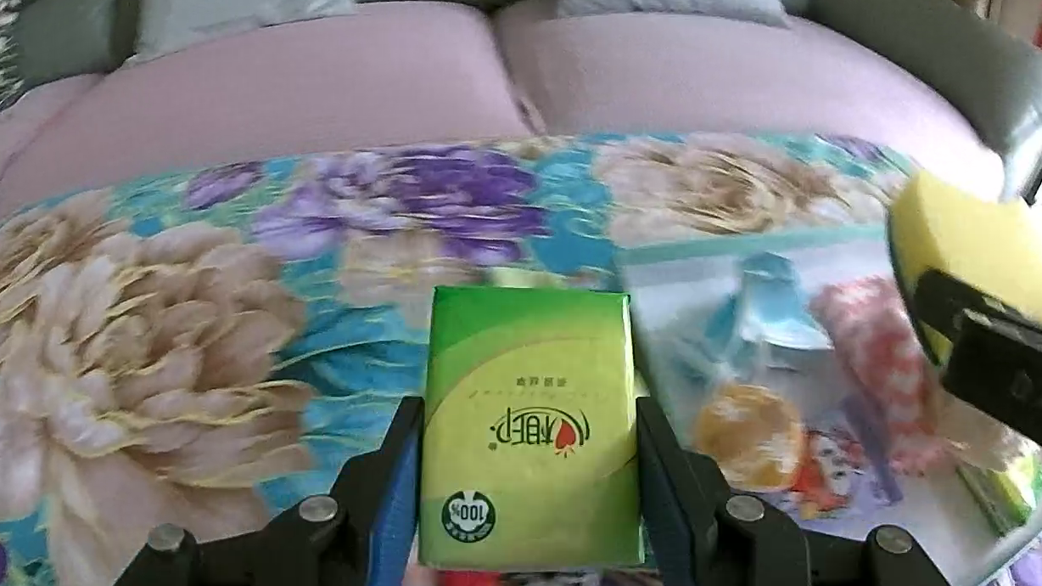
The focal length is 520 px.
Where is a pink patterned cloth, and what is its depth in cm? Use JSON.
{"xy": [880, 365], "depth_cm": 22.5}
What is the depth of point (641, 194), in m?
0.368
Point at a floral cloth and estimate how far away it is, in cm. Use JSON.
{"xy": [129, 306], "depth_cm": 27.1}
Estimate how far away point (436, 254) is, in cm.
31.6
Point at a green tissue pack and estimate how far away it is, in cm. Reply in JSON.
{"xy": [532, 425], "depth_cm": 10.4}
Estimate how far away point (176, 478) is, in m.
0.197
